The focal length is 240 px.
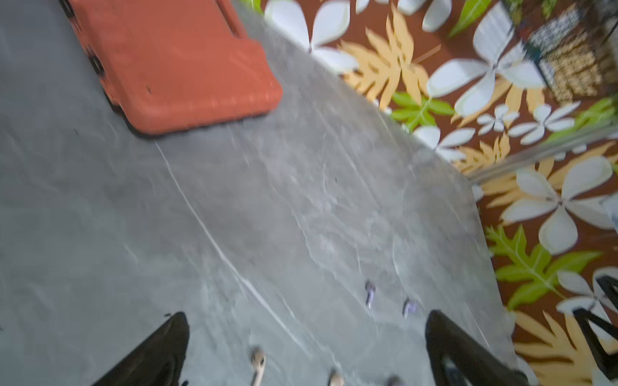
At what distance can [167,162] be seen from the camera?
264mm

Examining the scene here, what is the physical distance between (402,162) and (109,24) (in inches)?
22.27

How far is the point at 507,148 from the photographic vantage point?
2.474 ft

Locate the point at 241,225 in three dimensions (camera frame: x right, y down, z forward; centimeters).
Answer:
(-8.2, 3.7, 29.1)

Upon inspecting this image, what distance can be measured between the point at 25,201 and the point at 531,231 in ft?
3.38

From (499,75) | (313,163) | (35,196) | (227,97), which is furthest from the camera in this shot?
(499,75)

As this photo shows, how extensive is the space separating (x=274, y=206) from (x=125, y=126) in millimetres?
185

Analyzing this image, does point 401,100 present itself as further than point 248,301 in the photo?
Yes

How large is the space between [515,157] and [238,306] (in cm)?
93.0

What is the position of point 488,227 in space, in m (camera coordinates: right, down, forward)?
(0.600, 0.107, 0.805)

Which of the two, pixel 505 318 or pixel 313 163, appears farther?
pixel 505 318

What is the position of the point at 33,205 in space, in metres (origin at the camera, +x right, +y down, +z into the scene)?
(-0.223, 0.010, 0.191)

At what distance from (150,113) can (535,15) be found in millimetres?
651

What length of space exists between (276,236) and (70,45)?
0.29 m

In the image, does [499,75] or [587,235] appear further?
[587,235]

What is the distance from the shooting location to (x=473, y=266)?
63.8cm

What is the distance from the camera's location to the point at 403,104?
0.64m

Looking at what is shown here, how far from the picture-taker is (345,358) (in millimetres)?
317

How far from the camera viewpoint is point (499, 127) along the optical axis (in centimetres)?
68.4

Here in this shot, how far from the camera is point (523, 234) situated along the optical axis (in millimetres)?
722

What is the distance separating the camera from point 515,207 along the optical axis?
2.497 feet

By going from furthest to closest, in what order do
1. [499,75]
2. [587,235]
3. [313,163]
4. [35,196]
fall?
1. [587,235]
2. [499,75]
3. [313,163]
4. [35,196]

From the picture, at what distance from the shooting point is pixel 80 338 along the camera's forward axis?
184 millimetres
